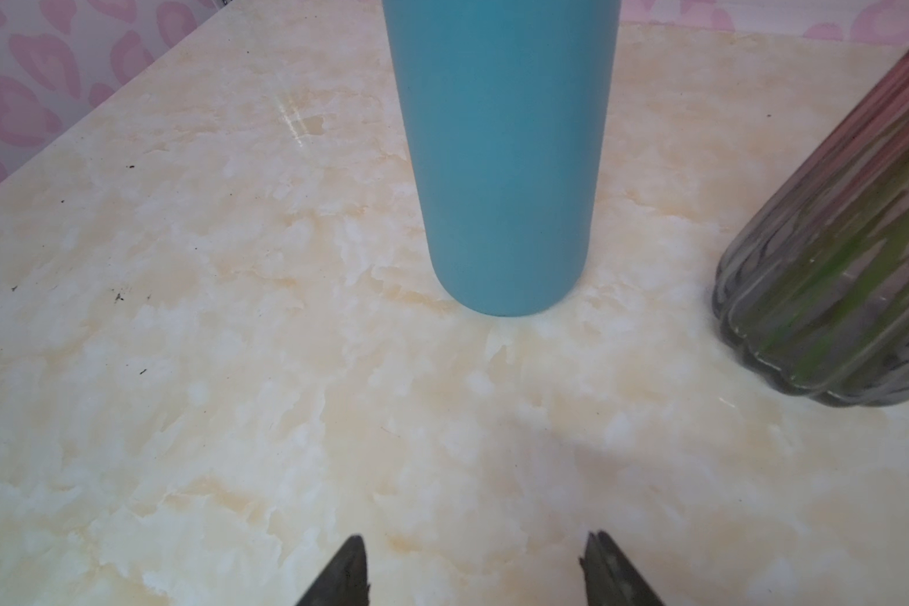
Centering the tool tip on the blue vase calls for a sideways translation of 0.4 in to the right.
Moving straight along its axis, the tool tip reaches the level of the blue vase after 3.2 in.
